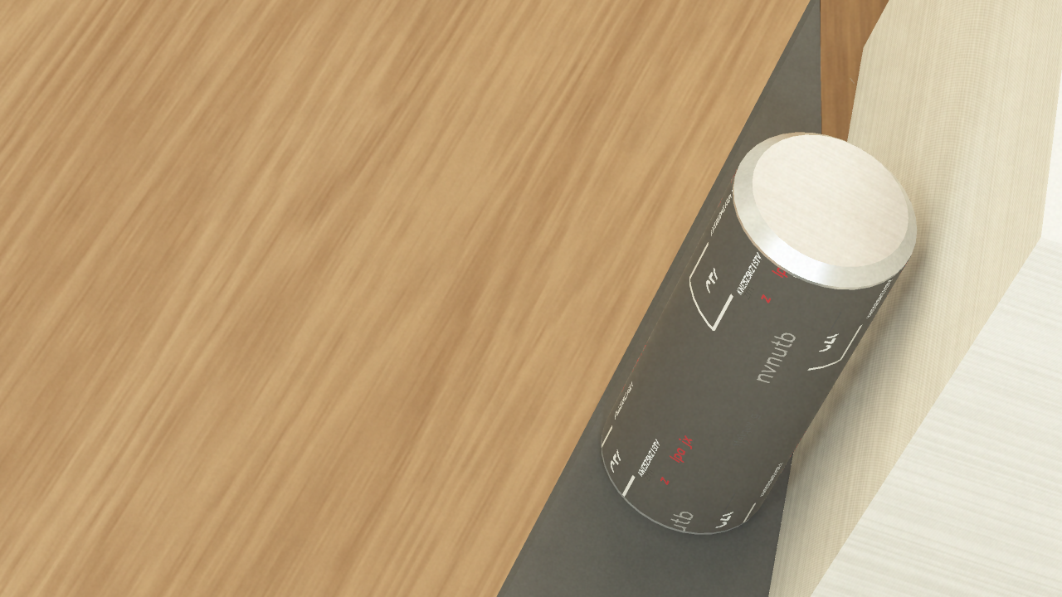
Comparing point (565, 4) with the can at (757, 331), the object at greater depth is point (565, 4).
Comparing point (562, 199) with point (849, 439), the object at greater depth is point (562, 199).
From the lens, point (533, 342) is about 2.18 meters away.
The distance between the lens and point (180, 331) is 2.11 meters.
